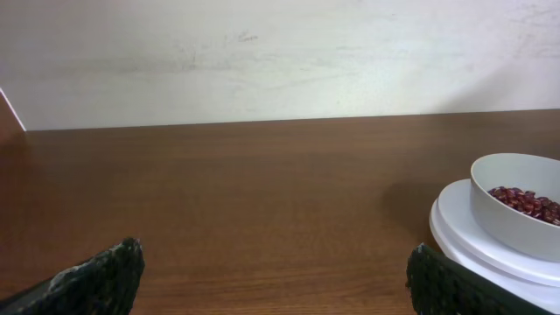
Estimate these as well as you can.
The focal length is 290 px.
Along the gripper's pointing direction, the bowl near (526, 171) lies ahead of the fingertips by 19.7 cm.
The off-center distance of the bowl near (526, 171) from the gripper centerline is 26.6 cm to the right.
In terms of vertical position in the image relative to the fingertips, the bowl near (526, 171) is further up.
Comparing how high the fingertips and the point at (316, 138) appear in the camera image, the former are lower.
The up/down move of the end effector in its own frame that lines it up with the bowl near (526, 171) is 7.5 cm down.
